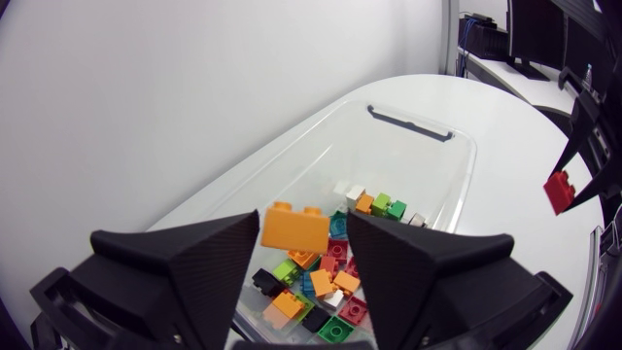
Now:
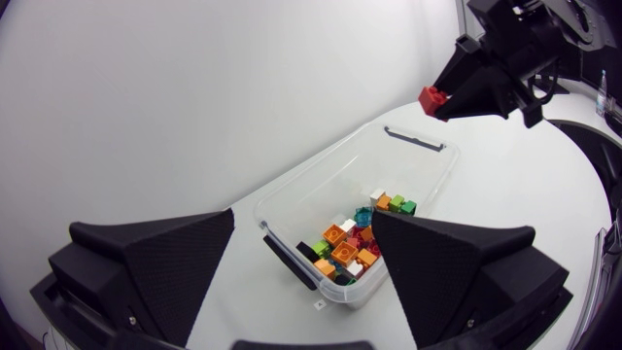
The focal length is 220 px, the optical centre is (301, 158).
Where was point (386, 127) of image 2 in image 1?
[370, 107]
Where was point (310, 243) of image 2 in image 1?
[271, 266]
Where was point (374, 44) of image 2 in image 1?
[346, 12]
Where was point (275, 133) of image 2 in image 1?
[224, 115]
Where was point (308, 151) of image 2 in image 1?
[266, 135]
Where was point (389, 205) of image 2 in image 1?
[371, 208]
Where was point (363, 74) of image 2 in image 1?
[333, 45]
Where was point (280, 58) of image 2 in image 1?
[231, 22]
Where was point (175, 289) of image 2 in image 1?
on the gripper
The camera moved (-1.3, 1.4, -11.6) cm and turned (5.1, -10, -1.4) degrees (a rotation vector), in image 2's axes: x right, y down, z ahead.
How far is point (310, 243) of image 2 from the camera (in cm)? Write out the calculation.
In image 1: (271, 266)
Lens distortion: too large to triangulate
Depth by eye ≈ 38.1 cm
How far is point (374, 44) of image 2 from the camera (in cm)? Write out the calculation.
In image 1: (346, 12)
Lens distortion: too large to triangulate
Depth by eye ≈ 66.9 cm
